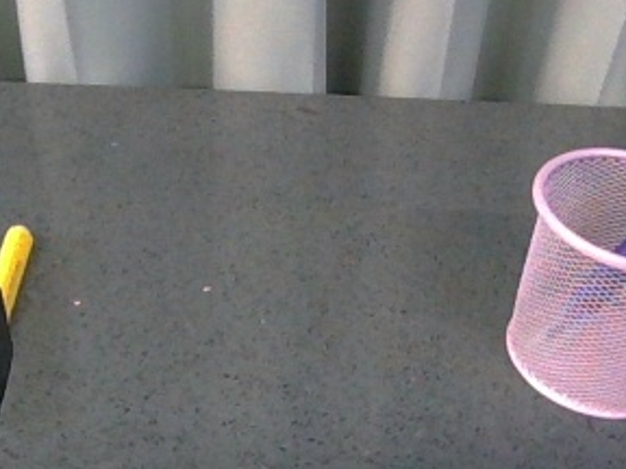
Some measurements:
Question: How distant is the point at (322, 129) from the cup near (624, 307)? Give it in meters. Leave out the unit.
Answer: 0.299

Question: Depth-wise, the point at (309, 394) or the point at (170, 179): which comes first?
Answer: point at (309, 394)

